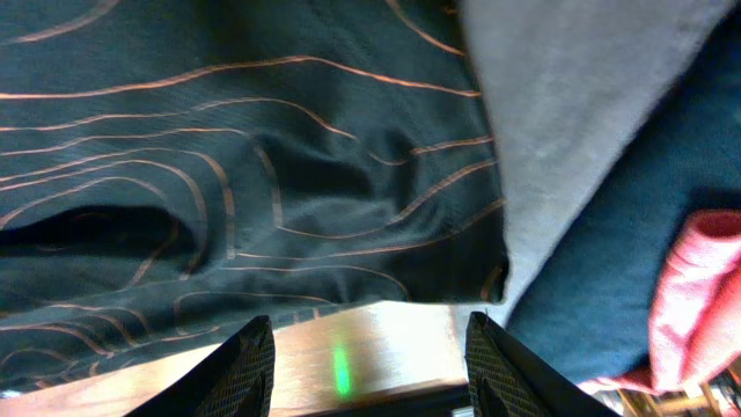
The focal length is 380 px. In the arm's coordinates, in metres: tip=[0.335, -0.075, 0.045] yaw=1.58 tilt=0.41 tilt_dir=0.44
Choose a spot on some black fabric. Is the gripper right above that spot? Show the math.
Black fabric: at (248, 163)
Going straight down, the gripper lands at: (343, 216)
Gap right in the picture ≈ -0.027 m
Gap up in the picture ≈ 0.019 m
Picture right, in the arm's axes = (cos(yaw), sin(yaw)) = (cos(1.58), sin(1.58)) = (-0.009, 1.000)
Picture up, in the arm's axes = (-sin(yaw), cos(yaw)) = (-1.000, -0.009)
Move = gap right × picture right + gap up × picture up = -0.027 × (-0.009, 1.000) + 0.019 × (-1.000, -0.009) = (-0.019, -0.027) m
Target = tip + move = (0.335, -0.075) + (-0.019, -0.027) = (0.316, -0.102) m
Length of the move = √((-0.019)² + (-0.027)²) = 0.033 m
Lined up (within 0.02 m)? 0.033 ≥ 0.02, so no
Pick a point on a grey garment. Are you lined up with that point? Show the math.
Grey garment: at (580, 61)
Going straight down, the gripper lands at: (343, 216)
Gap right in the picture ≈ 0.063 m
Gap up in the picture ≈ 0.049 m
Picture right, in the arm's axes = (cos(yaw), sin(yaw)) = (cos(1.58), sin(1.58)) = (-0.009, 1.000)
Picture up, in the arm's axes = (-sin(yaw), cos(yaw)) = (-1.000, -0.009)
Move = gap right × picture right + gap up × picture up = 0.063 × (-0.009, 1.000) + 0.049 × (-1.000, -0.009) = (-0.050, 0.063) m
Target = tip + move = (0.335, -0.075) + (-0.050, 0.063) = (0.285, -0.012) m
Length of the move = √((-0.050)² + 0.063²) = 0.080 m
Lined up (within 0.02 m)? 0.080 ≥ 0.02, so no
